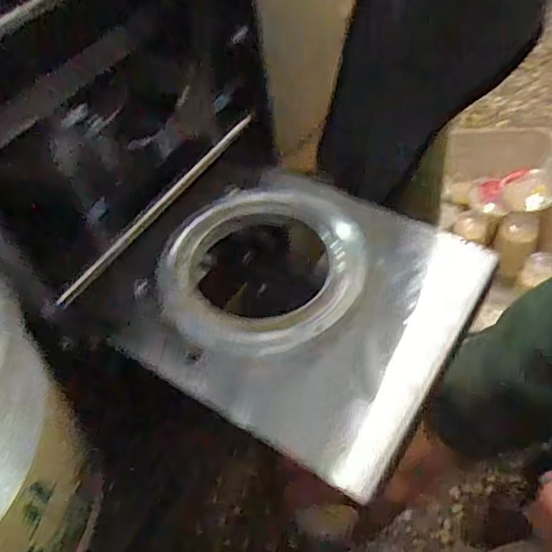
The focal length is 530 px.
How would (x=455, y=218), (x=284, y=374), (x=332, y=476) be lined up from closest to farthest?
(x=332, y=476) → (x=284, y=374) → (x=455, y=218)

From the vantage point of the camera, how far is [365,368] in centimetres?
30.3

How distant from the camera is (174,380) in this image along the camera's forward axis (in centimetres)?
30.2

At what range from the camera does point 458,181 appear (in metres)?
1.006

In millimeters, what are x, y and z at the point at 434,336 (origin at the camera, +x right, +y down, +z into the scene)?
(93, 36, 310)

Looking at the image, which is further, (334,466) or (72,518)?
(72,518)

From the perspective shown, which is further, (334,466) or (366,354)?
(366,354)

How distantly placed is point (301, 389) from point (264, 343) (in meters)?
0.033

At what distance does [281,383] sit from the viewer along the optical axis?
11.60 inches

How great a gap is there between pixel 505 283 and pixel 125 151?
804 mm

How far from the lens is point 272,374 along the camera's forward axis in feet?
0.978

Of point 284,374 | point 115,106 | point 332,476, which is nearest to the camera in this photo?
point 332,476

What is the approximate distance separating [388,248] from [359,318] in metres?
0.053

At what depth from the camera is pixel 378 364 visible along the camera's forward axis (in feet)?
1.004

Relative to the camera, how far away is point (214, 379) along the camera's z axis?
297 millimetres

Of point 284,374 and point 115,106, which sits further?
point 115,106

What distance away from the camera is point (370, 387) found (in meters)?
0.296

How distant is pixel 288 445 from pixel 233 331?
0.226 feet

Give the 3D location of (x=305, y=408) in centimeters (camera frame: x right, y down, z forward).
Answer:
(1.6, 7.2, 28.7)

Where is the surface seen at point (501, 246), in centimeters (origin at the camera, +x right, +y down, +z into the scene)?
(39.5, -5.2, 92.7)

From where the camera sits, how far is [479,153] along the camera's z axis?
0.961 metres

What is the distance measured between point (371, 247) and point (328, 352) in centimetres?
7.6

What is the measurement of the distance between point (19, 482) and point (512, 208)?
2.914 ft
